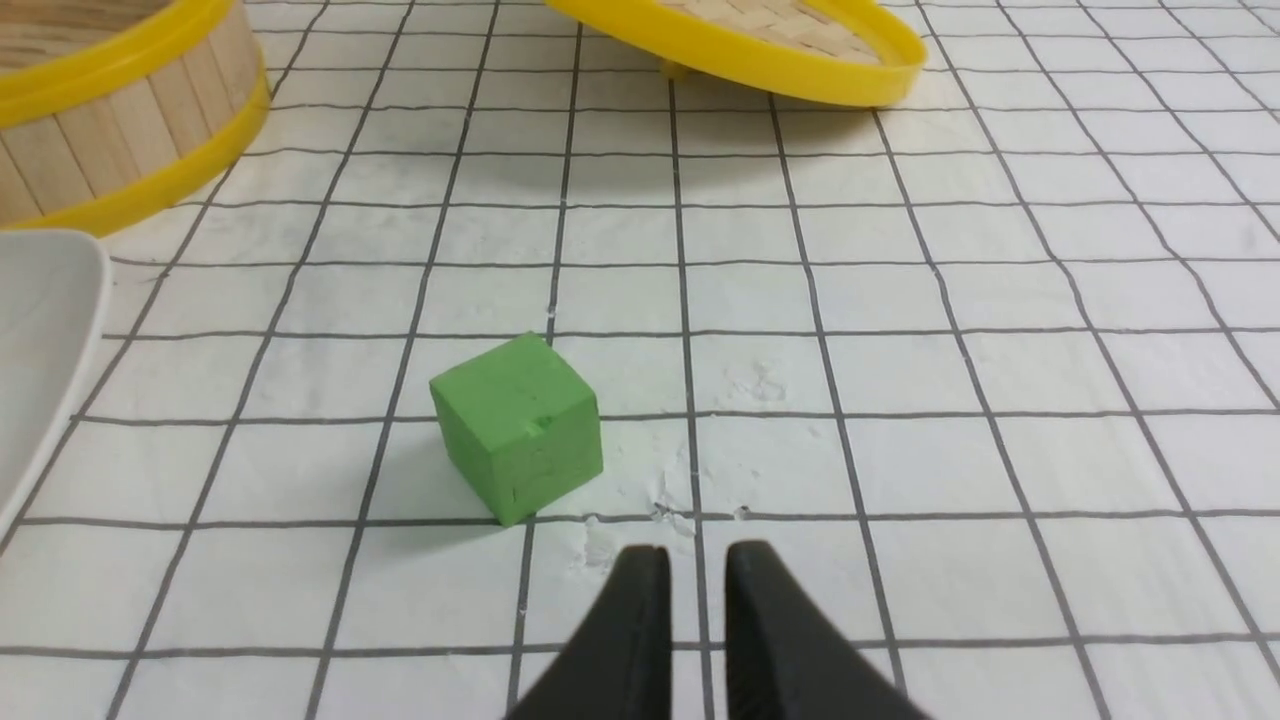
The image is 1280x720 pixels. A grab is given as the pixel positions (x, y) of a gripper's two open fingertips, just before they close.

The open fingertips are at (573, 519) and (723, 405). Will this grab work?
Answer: No

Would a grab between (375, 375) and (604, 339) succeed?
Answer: No

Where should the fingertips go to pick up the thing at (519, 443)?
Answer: [[434, 513], [600, 401]]

